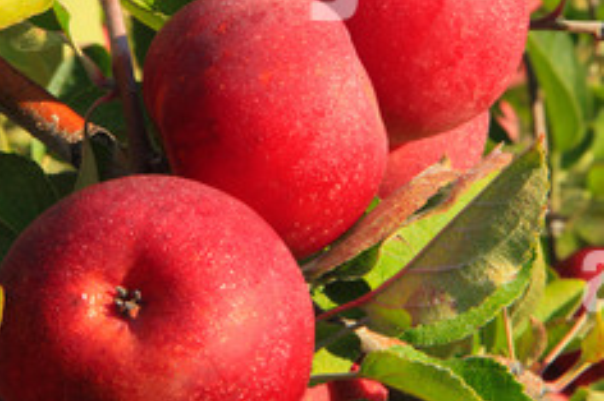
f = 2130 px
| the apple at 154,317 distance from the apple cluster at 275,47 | 79 mm |
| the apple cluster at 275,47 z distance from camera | 547 mm |
